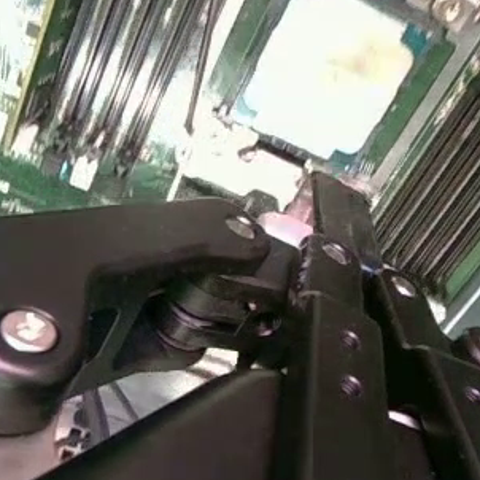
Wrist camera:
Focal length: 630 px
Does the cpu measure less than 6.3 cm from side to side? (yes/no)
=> Yes.
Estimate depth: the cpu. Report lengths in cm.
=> 19.9
